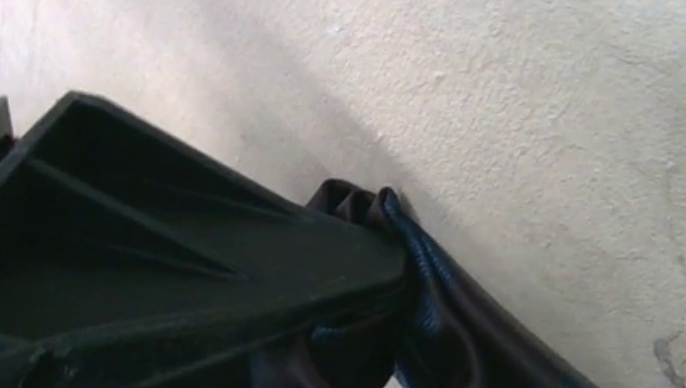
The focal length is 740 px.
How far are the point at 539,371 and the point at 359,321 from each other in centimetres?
3.9

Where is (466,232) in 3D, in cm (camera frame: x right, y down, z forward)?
(2.7, 0.9, 15.7)

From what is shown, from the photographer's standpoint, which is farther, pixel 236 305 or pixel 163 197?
pixel 163 197

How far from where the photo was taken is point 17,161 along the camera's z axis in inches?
5.43

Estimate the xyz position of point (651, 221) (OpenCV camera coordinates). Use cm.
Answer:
(5.2, 0.5, 12.2)

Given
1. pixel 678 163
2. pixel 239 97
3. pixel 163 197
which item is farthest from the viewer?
pixel 239 97

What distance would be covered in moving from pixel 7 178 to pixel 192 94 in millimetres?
109

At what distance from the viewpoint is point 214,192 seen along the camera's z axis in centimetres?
16.1

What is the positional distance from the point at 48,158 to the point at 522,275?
0.319 feet

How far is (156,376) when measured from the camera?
0.13 metres

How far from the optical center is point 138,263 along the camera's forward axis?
14.4cm

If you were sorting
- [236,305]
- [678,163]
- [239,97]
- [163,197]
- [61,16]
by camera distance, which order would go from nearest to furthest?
[678,163]
[236,305]
[163,197]
[239,97]
[61,16]

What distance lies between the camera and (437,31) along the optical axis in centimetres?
15.0

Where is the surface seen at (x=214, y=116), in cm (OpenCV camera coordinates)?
(-4.0, -2.4, 23.2)

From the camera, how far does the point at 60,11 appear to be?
313 mm

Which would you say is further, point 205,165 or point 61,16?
point 61,16

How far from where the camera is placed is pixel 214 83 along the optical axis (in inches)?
8.93

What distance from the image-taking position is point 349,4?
6.65 inches

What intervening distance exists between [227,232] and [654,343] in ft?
0.28

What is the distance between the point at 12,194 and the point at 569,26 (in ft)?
0.34

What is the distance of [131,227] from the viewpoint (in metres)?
0.14

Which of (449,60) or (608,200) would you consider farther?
(449,60)
